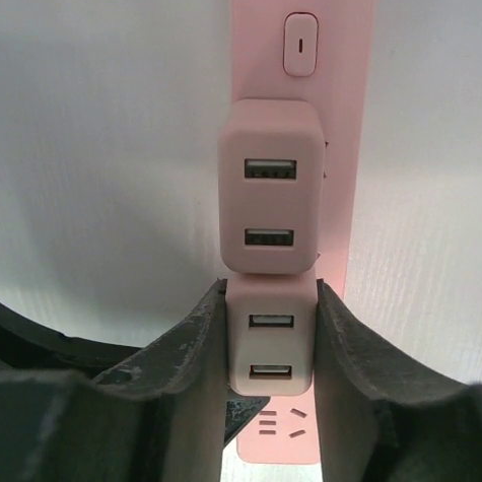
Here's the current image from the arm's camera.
Calling sorted(objects, key=lambda o: o.y) on pixel coordinates with y pointing down, which is last, the plug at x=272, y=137 or the pink power strip?
the pink power strip

If you swept your eyes down from the top edge of the picture, which of the pink power strip or the plug would you come to first?
the plug

